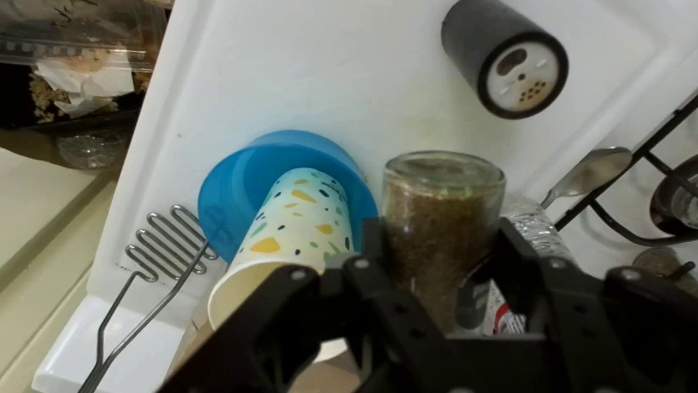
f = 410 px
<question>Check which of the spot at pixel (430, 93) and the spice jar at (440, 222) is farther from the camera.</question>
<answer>It would be the spot at pixel (430, 93).</answer>
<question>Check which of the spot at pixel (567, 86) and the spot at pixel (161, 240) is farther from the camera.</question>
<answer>It would be the spot at pixel (161, 240).</answer>
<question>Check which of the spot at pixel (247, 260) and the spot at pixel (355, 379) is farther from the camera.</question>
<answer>It would be the spot at pixel (355, 379).</answer>
